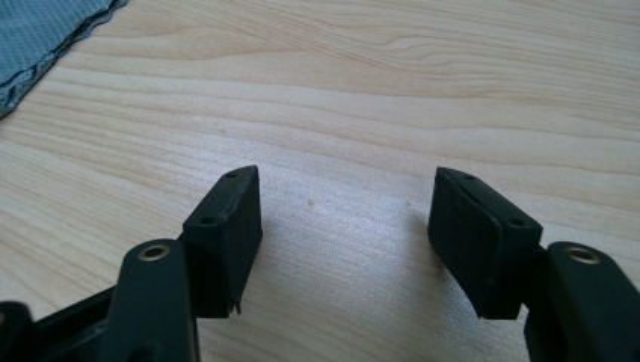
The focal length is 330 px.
depth reading for pixel <574, 130> (millimeters) ... 128
farther from lens, pixel <249, 290> or pixel <361, 80> ... pixel <361, 80>
distant one of pixel <393, 24>, pixel <446, 195> ... pixel <393, 24>
camera proximity pixel <239, 323> vs pixel <198, 186> ... pixel <239, 323>
